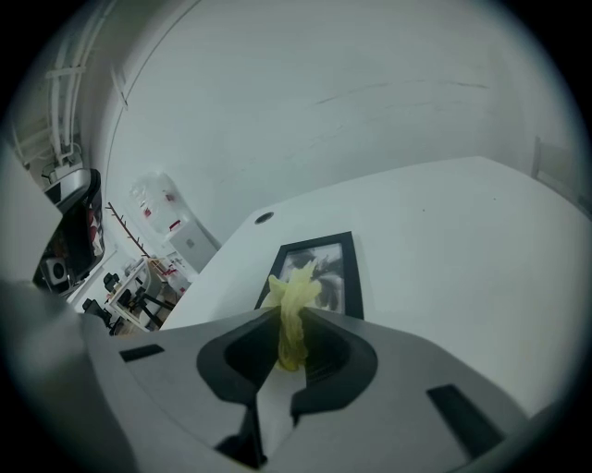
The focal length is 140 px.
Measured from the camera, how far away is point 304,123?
0.500 m

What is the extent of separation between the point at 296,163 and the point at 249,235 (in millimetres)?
438

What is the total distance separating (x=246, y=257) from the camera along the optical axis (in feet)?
0.925

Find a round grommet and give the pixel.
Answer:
[265,217]

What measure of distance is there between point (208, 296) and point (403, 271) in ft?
0.996

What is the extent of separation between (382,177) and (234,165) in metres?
0.703

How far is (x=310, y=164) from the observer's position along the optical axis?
605 mm

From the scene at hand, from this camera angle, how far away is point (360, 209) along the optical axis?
24.6cm

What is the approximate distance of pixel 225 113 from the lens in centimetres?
51.1

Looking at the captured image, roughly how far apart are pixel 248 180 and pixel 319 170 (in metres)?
0.385

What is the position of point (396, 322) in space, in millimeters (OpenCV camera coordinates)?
(86, 74, 92)

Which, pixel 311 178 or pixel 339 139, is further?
pixel 311 178

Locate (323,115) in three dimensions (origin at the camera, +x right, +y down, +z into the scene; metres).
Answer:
(0.116, -0.500, 0.464)

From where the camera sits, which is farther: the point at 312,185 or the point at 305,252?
the point at 312,185

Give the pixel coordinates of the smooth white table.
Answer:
(445,241)

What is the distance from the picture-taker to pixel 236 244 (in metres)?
0.358

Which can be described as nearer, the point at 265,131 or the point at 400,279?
the point at 400,279

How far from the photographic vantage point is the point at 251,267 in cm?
24.5

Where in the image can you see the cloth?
(290, 300)

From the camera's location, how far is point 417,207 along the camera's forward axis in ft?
0.595
